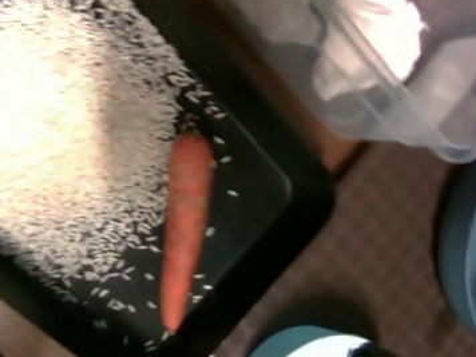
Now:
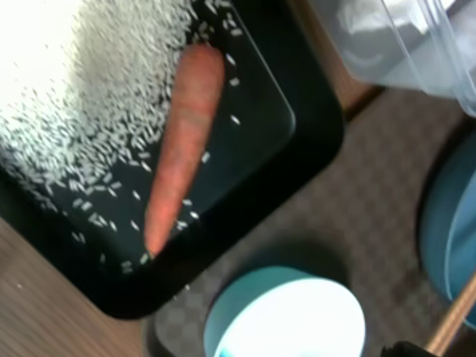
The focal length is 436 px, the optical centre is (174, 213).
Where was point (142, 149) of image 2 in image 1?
[149, 233]
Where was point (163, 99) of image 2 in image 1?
[162, 185]
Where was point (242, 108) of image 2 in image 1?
[235, 183]
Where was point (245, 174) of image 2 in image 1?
[250, 241]
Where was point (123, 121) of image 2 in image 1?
[127, 210]
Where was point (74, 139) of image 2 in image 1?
[84, 234]
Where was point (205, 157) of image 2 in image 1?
[209, 232]
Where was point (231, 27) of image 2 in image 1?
[215, 112]
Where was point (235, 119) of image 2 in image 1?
[233, 192]
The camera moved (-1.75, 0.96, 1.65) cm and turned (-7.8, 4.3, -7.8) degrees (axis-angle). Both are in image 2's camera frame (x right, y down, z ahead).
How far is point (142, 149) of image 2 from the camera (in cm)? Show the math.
Match in image 1: (149, 233)
Lens distortion: small
Without the rotation = (149, 233) rotated by (7.8, -4.3, 7.8) degrees = (117, 168)
Parallax in x = 117 - 142 = -25 px
Pixels from centre = 117 - 174 = -57 px
Depth = (focal length * move right - pixels from centre * move ahead) / parallax = (436 * (-1.75) - (-57) * 1.65) / (-25) = (-763 - (-94.05)) / (-25) = -668.95 / (-25) = 26.8 cm
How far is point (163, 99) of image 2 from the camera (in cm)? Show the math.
Match in image 1: (162, 185)
Lens distortion: small
Without the rotation = (162, 185) rotated by (7.8, -4.3, 7.8) degrees = (137, 121)
Parallax in x = 137 - 163 = -26 px
Pixels from centre = 137 - 174 = -37 px
Depth = (focal length * move right - pixels from centre * move ahead) / parallax = (436 * (-1.75) - (-37) * 1.65) / (-26) = (-763 - (-61.05)) / (-26) = -701.95 / (-26) = 27.0 cm
